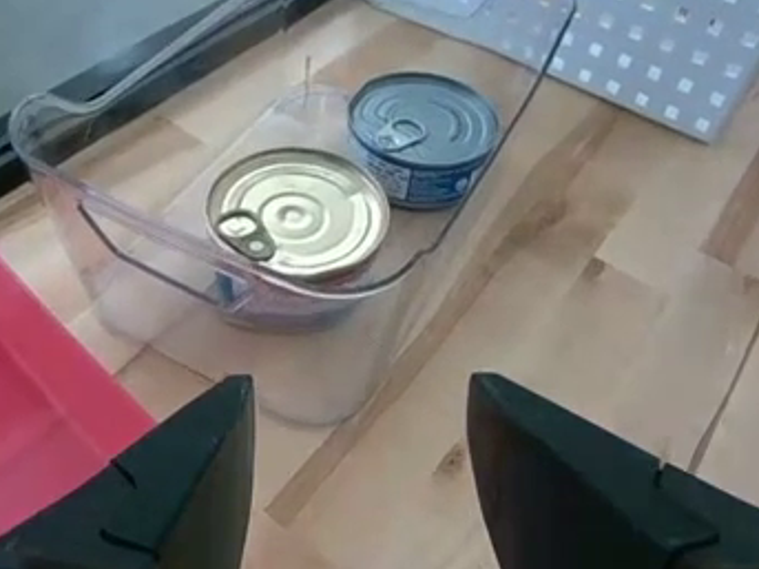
What is the forward (approach-axis) distance from the jaw tips to the tin can at column 423, row 125? (Unit: inches) Roughly 12 in.
What is the forward (approach-axis) distance from the jaw tips to the tuna can at column 297, row 204? (Unit: inches) Roughly 9 in.
If the jaws kept going straight ahead, would they pass within 0.6 in of the tuna can at column 297, row 204? no
Where is the tin can at column 423, row 125 left-right relative to the gripper fingers, and how far? (Unit: inches) It comes to 2 in right.
